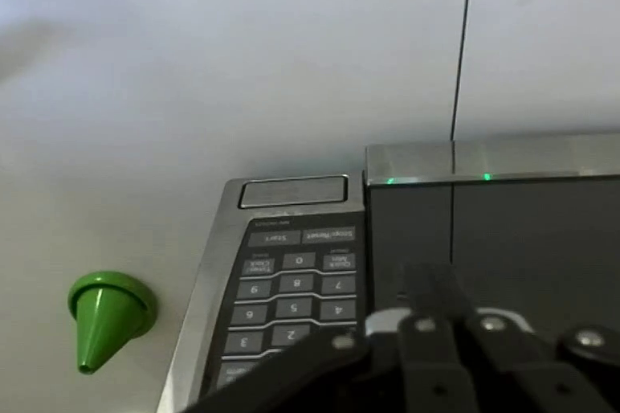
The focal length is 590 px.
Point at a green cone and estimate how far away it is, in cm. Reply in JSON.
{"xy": [111, 298], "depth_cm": 45.2}
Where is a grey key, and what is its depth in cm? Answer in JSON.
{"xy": [292, 306], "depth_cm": 28.0}
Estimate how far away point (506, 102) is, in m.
0.362
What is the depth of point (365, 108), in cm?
36.7
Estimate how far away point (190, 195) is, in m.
0.411
